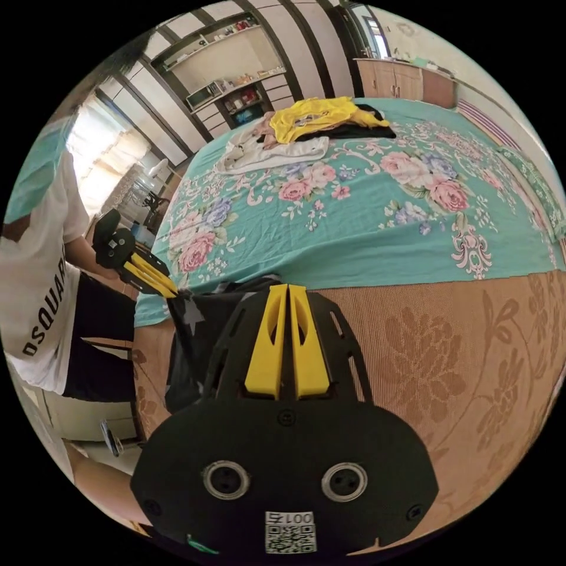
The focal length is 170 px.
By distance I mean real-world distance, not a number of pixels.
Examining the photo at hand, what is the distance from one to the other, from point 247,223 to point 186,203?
353 millimetres

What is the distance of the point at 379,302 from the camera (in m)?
0.229

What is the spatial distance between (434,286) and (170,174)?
3708mm

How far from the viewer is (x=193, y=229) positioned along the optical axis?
0.425 metres

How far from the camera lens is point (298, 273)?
0.278 meters

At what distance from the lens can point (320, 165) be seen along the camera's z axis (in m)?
0.346

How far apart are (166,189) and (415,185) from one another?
3.141 metres

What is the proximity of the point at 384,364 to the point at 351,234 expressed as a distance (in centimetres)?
21.8

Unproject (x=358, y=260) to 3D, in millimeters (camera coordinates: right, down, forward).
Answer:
(119, -45, 251)

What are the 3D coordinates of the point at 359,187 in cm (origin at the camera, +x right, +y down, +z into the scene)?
(15.7, -21.5, 29.3)

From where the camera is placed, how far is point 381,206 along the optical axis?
26.6 cm

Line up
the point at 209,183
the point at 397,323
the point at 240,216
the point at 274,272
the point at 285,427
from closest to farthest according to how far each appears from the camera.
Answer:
the point at 285,427
the point at 397,323
the point at 274,272
the point at 240,216
the point at 209,183

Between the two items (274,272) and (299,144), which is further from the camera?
(299,144)

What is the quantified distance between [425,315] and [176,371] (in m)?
0.472

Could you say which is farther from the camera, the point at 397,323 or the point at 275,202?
the point at 275,202

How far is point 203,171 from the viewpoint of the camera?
56.6cm

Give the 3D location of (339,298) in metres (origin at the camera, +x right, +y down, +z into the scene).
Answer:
(0.085, 0.015, 0.251)

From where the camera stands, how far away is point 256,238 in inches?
13.35

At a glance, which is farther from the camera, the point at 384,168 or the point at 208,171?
the point at 208,171

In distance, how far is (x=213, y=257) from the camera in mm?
362

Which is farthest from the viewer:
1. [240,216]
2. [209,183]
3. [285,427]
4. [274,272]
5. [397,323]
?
[209,183]

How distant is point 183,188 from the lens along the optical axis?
56.6cm

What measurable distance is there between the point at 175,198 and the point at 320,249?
2.214 feet
